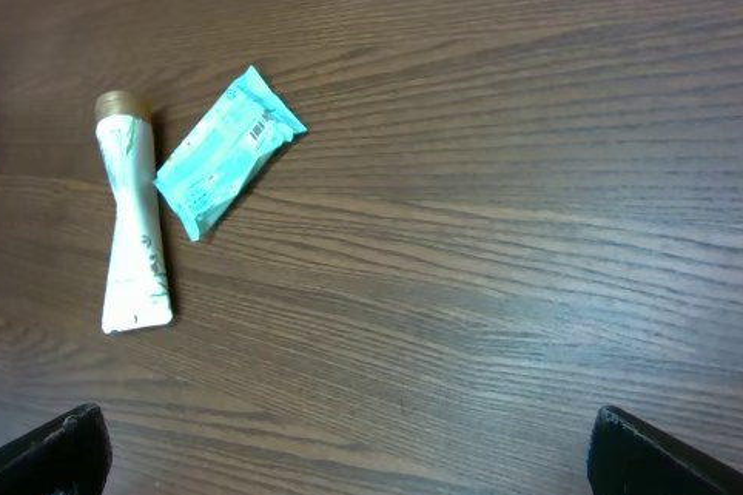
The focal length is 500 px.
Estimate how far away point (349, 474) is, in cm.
32.1
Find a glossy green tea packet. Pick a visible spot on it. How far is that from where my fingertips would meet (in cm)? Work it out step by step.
Where the fingertips would meet: at (344, 433), depth ≈ 9.5 cm
Glossy green tea packet: at (248, 124), depth ≈ 40.0 cm
Forward = object depth - fingertip depth = 40.0 - 9.5 = 30.5 cm
Right of the fingertips ≈ -7.7 cm
Down from the fingertips ≈ -13.6 cm
Distance = √(forward² + right² + down²) = √(30.5² + (-7.7)² + (-13.6)²) = 34.3 cm
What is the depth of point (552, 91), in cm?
31.0
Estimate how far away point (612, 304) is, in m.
0.270
